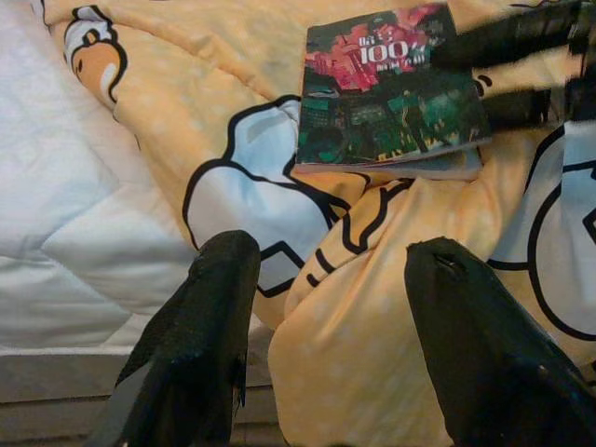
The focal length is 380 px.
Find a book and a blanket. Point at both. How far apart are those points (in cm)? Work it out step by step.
Book: pixel (382, 111), depth ≈ 29.9 cm
Blanket: pixel (199, 76), depth ≈ 28.8 cm
Gap in the image plane ≈ 14.3 cm
Depth gap = 29.9 − 28.8 = 1.1 cm
Straight-line distance = √(gap in the image plane² + depth gap²) = √(14.3² + 1.1²) = 14.3 cm
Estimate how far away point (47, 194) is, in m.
0.297
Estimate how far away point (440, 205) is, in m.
0.248
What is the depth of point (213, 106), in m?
0.271
